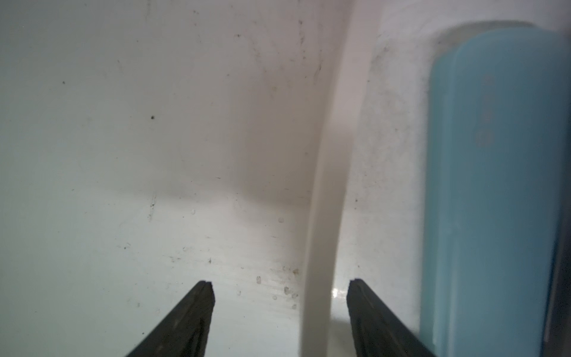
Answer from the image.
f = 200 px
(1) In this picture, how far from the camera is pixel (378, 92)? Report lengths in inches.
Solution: 5.1
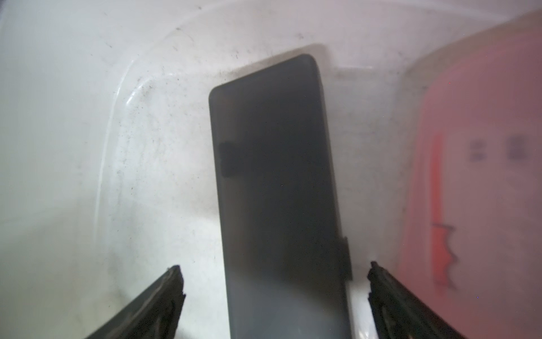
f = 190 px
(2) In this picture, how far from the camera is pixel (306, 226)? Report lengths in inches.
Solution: 3.8
